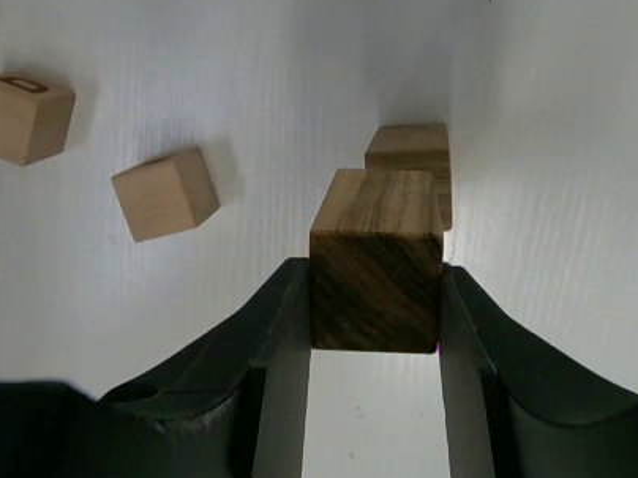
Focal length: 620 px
To start with the leftmost of the two items in the image, which should the arm pick up, the cube at pixel (166, 194) or the tan wood block at pixel (376, 256)?
(a) the cube (b) the tan wood block
-> (a) the cube
Suppose I flip the picture like a mirror. Where does the tan wood block at pixel (376, 256) land relative to the cube at pixel (166, 194): left or right?
(a) left (b) right
-> (a) left
If a background remover erased everything farther away than the nearer of the tower at pixel (411, 145) and the tan wood block at pixel (376, 256), would the tower at pixel (411, 145) survive?
(a) no (b) yes
-> (a) no
If the photo were flipped upside down, which of the tower at pixel (411, 145) or the tan wood block at pixel (376, 256) would end up nearer the bottom edge?
(a) the tan wood block (b) the tower
-> (b) the tower
If the tower at pixel (411, 145) is ranked as less distant from the camera than the tan wood block at pixel (376, 256), is that ranking wrong or correct?
(a) correct (b) wrong
-> (b) wrong
